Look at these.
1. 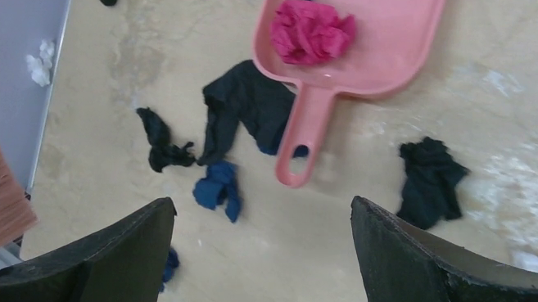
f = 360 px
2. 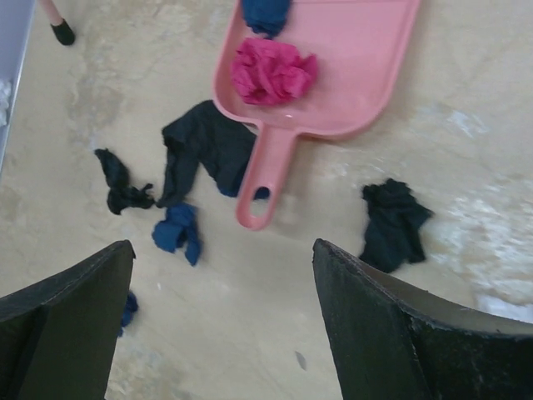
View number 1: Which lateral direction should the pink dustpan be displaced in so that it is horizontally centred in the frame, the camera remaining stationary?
Left.
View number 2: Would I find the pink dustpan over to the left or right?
Right.
